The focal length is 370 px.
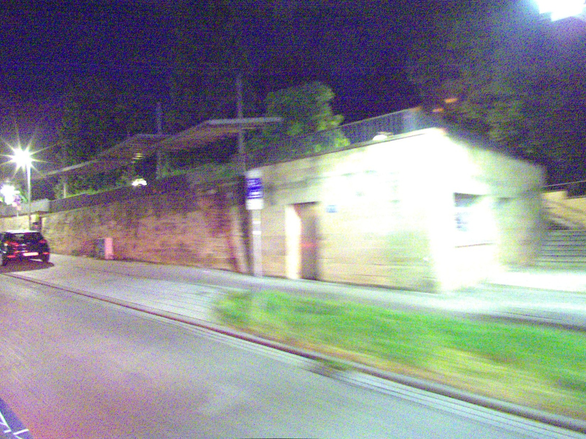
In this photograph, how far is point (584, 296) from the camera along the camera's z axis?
7.47 meters

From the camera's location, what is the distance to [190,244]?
1359 cm

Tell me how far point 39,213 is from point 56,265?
35.2 ft

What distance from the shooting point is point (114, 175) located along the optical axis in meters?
39.8

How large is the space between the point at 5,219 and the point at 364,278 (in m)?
28.9

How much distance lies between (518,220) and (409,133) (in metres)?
5.77

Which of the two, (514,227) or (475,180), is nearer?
(475,180)

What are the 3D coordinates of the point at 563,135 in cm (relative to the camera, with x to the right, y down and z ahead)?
(1399, -420, 1936)

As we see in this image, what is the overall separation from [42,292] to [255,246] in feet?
18.8

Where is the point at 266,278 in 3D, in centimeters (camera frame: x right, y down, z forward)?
(-80, 169, 1081)

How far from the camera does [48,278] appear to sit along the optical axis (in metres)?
11.3

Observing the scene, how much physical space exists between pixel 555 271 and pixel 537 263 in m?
2.08

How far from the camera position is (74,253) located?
19248mm

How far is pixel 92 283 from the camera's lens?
998 cm

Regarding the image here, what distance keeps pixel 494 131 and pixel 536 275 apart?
39.1 feet

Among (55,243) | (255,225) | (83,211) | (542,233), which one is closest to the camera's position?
(255,225)

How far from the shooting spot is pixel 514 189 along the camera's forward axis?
11746mm

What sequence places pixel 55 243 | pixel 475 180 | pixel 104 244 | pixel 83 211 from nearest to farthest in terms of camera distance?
pixel 475 180
pixel 104 244
pixel 83 211
pixel 55 243

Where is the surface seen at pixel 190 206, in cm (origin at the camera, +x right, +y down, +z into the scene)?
(-390, -47, 1378)

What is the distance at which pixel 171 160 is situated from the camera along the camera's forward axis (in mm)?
31687

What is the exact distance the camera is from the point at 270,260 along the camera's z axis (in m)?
11.0

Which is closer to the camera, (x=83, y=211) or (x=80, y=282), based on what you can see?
(x=80, y=282)

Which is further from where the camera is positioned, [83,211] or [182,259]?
[83,211]
